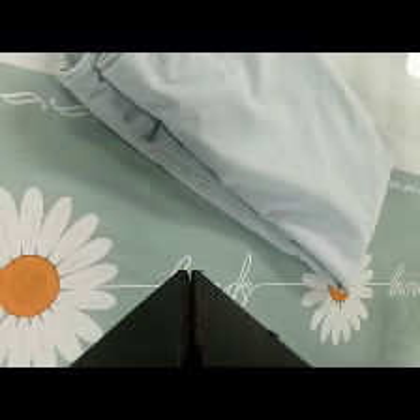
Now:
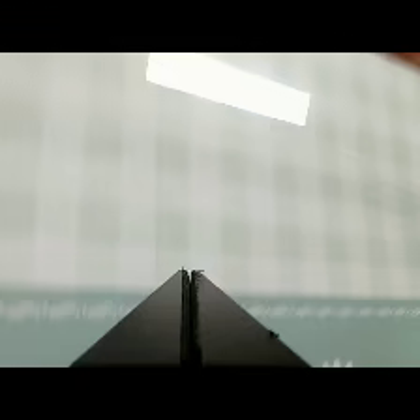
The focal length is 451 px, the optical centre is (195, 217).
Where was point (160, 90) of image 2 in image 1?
out of view
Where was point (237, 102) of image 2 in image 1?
out of view
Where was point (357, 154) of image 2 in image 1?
out of view
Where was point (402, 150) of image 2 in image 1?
out of view
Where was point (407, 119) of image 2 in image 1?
out of view
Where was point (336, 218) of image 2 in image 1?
[356, 76]
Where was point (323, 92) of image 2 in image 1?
out of view
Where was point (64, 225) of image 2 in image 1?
out of view
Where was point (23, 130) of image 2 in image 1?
out of view
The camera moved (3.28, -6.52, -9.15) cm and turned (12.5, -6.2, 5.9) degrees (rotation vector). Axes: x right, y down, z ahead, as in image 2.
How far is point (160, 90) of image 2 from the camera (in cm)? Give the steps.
Same point in image 1: out of view, so can't triangulate
Depth by eye: about 46.2 cm
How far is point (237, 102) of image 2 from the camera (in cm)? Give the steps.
Same point in image 1: out of view, so can't triangulate
Depth by eye: about 51.3 cm
